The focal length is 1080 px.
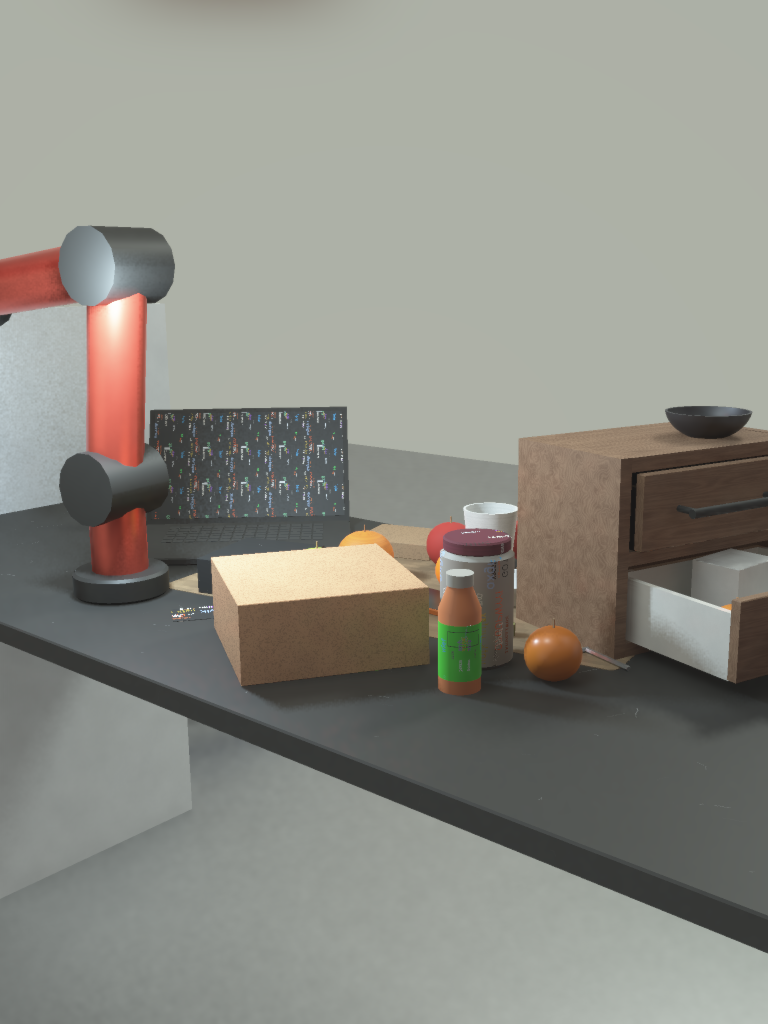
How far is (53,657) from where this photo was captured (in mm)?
1339

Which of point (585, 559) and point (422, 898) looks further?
point (422, 898)

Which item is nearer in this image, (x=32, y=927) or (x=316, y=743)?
(x=316, y=743)

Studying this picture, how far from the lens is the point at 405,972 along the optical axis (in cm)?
192.5

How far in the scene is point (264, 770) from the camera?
271.3 centimetres

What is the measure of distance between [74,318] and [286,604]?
1.167 m

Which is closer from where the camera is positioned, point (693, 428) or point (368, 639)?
point (368, 639)

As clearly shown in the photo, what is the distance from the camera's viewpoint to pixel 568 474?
1.279 metres

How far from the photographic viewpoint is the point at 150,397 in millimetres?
2278

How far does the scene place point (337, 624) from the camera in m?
1.199

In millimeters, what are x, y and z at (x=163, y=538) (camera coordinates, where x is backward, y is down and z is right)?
(-1794, 44, -365)

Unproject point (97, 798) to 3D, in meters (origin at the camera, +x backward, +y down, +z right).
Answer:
(-2.315, 0.611, -0.611)

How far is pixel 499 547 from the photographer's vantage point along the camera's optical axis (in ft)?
3.926

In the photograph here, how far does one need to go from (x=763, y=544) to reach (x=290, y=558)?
60.9cm

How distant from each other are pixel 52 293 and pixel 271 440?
568 mm

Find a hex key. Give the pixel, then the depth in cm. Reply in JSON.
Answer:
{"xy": [606, 658], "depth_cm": 124.1}

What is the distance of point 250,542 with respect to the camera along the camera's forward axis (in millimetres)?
1607

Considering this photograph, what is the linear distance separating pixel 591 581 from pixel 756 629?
0.205 meters

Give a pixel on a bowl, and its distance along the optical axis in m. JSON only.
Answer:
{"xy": [708, 423], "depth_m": 1.306}
